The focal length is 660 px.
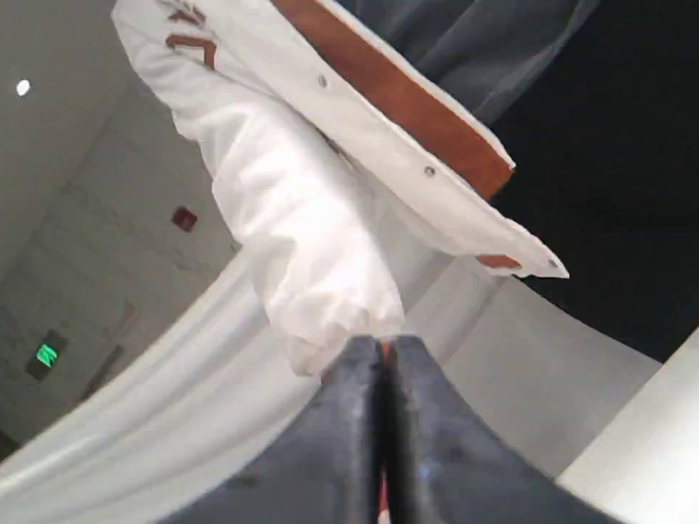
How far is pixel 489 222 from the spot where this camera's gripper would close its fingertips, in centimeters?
44.1

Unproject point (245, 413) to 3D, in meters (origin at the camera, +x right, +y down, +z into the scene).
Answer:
(-0.138, 0.201, 0.908)

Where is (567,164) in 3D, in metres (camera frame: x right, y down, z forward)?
(0.213, -0.095, 0.634)

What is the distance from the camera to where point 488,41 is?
0.547 metres

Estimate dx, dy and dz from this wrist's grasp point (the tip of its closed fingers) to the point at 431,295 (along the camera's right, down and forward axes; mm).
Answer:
(117, 28, 872)

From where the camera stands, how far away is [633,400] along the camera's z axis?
0.669 metres

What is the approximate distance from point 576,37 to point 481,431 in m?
0.580

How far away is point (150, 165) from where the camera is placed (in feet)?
15.734

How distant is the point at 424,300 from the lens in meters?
0.993

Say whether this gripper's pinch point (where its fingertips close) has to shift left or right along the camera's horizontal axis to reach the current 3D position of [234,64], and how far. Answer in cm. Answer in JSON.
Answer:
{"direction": "left", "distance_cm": 11.0}

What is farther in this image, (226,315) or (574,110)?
(226,315)

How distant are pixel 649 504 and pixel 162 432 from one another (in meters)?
0.619

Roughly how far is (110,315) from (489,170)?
4734 millimetres

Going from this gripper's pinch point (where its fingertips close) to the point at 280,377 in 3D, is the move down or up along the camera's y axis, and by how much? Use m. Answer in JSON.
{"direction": "down", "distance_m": 0.131}

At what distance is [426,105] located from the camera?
0.515 metres

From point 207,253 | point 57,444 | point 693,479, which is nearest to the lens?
point 693,479

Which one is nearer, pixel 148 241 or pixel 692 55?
pixel 692 55

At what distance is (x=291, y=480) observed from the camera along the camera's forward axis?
71mm

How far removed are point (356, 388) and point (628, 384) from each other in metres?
1.030

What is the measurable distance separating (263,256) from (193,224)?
14.100ft

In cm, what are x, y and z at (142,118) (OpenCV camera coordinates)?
(-148.1, -103.3, 480.3)

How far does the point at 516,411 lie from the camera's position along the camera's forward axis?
3.438 ft

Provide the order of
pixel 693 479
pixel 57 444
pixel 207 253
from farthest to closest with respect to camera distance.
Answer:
pixel 207 253
pixel 57 444
pixel 693 479

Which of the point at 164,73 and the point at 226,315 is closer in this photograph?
the point at 164,73

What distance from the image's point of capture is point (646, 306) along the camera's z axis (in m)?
0.674

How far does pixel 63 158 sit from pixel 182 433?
4.402 m

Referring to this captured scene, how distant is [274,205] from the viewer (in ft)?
1.885
